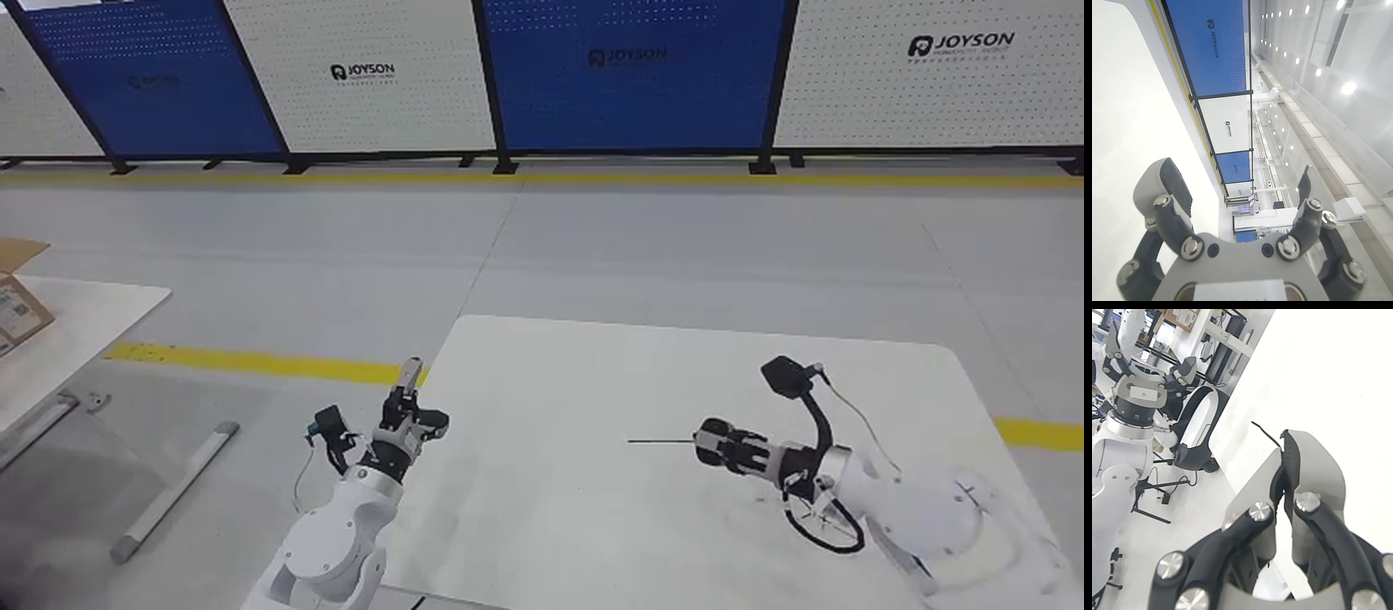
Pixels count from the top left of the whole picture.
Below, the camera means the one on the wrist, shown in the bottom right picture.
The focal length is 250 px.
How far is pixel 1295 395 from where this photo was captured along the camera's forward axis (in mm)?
399

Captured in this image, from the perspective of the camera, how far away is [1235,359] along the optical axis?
2.357m

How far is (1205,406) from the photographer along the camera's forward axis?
193.3cm

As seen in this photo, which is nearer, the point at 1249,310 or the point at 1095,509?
the point at 1095,509

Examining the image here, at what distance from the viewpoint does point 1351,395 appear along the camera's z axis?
11.67 inches

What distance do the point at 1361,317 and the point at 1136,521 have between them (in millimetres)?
4436

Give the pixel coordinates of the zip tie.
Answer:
[1265, 432]

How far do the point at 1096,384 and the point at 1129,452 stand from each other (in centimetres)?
147.9

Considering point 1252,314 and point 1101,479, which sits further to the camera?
point 1252,314

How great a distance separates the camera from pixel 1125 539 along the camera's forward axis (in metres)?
4.526

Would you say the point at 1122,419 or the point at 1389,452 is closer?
the point at 1389,452

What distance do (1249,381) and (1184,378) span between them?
18.4cm

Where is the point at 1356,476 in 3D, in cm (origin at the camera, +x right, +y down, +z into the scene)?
(14.4, 2.1, 26.4)

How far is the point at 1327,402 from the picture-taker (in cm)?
33.2

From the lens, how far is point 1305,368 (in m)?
0.394

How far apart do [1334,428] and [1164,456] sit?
122.68 inches

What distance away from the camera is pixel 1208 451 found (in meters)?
1.976

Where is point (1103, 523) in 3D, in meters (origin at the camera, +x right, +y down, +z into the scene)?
(-0.260, 0.123, 0.511)
